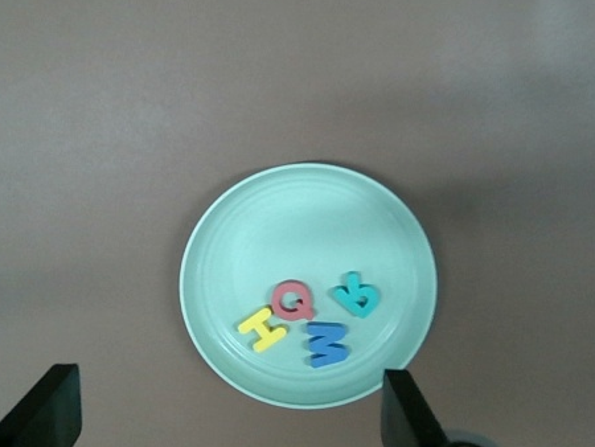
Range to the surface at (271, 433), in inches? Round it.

about 18 in

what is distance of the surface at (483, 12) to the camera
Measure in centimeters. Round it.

about 39 cm

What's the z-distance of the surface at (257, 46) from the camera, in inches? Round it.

about 15 in

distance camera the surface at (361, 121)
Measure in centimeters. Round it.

about 41 cm

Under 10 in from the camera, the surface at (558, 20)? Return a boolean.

false

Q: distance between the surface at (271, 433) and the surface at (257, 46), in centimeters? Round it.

about 33 cm

